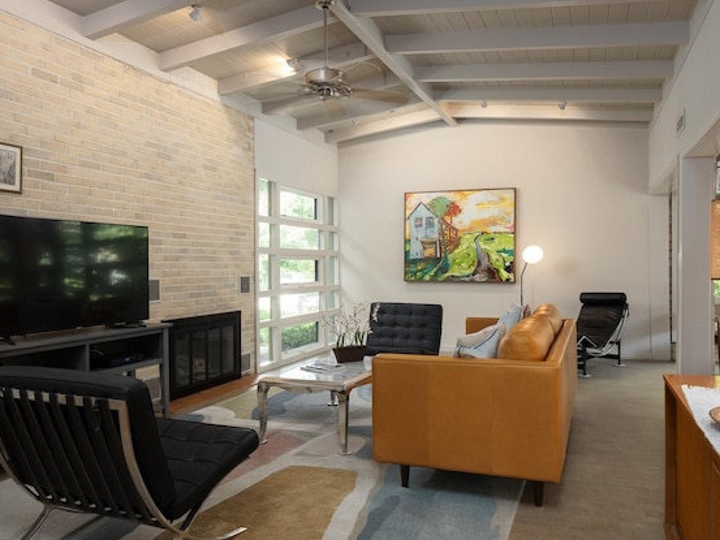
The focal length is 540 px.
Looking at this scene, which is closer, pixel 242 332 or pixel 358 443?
pixel 358 443

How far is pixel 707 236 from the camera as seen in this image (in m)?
4.14

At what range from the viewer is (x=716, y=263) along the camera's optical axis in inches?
78.0

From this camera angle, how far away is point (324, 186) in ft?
25.7

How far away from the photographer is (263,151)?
647 centimetres

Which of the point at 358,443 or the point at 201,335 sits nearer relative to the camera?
the point at 358,443

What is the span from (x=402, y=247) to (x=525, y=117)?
2.42 m

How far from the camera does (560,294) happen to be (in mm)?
7083

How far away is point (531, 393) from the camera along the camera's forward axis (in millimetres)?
2614

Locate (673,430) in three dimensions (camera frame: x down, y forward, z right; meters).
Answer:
(0.67, 2.22, 1.32)

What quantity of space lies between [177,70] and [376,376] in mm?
3768

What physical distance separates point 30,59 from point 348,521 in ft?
12.1

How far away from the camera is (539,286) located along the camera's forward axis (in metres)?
7.17

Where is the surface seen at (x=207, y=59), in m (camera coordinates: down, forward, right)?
(-1.86, 4.84, -1.34)

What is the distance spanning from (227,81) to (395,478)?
171 inches

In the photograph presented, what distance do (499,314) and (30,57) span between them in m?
5.84

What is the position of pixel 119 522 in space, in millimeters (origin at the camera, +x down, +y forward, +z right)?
(1255, 2720, -1194)

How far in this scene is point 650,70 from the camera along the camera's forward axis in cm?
490

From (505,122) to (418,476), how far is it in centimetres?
553

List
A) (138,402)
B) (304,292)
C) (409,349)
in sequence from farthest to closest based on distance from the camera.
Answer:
(304,292) → (409,349) → (138,402)

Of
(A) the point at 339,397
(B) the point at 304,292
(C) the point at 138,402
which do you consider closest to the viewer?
(C) the point at 138,402

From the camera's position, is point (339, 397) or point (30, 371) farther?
point (339, 397)

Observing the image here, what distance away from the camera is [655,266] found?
264 inches
